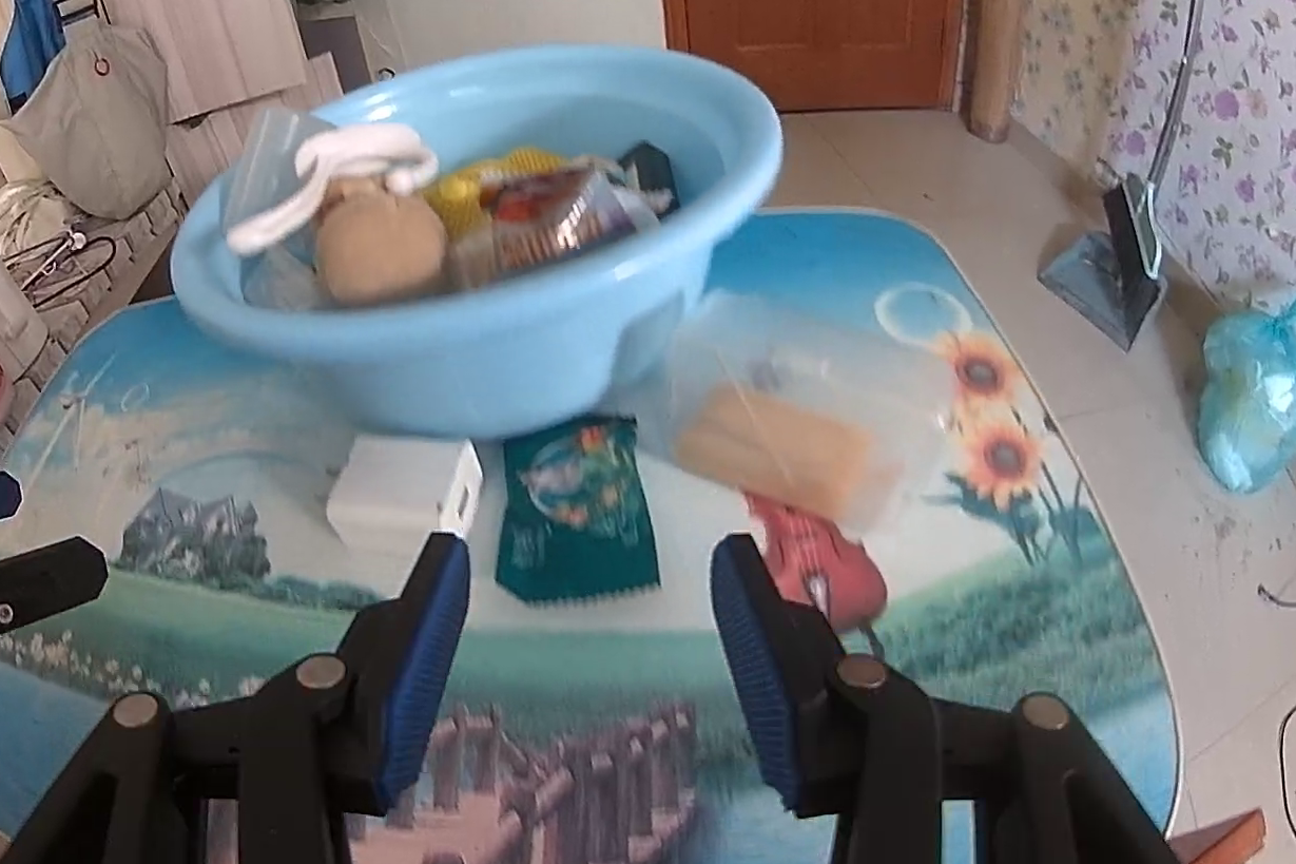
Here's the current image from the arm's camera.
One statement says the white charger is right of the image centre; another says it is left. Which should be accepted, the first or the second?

the second

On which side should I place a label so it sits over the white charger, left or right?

left

